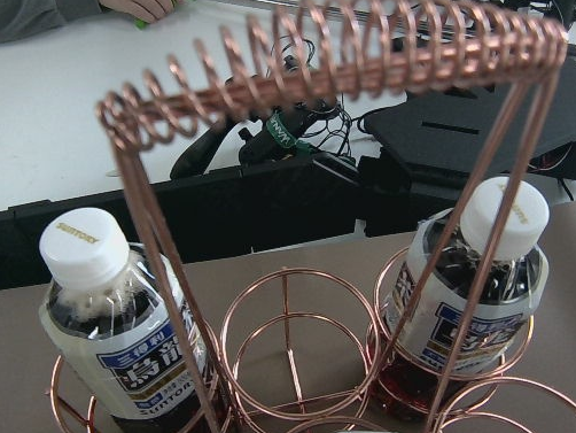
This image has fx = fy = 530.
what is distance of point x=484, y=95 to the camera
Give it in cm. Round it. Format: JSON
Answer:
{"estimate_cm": 53}
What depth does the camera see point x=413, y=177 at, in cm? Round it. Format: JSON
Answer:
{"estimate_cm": 47}
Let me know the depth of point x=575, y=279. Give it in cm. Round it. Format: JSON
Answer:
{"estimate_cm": 43}
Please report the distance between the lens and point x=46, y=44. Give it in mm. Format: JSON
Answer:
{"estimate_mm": 813}
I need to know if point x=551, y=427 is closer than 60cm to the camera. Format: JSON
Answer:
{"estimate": true}
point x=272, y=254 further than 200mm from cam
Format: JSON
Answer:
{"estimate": true}
